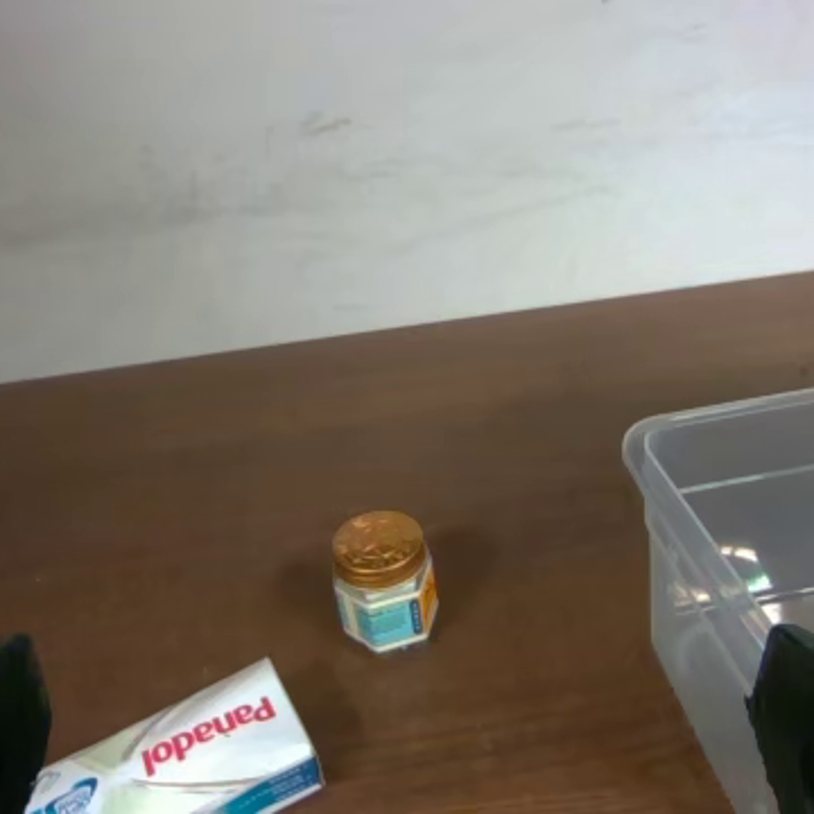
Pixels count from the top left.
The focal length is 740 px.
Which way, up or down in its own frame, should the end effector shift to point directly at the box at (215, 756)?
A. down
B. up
A. down
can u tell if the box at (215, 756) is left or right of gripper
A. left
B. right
A. left
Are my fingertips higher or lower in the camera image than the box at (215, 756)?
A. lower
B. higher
B. higher
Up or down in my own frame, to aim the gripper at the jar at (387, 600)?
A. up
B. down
B. down
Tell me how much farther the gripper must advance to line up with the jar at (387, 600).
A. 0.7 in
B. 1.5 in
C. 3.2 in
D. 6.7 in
D. 6.7 in
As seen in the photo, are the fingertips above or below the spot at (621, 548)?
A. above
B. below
B. below
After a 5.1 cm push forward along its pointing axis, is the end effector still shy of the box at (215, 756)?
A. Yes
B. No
A. Yes
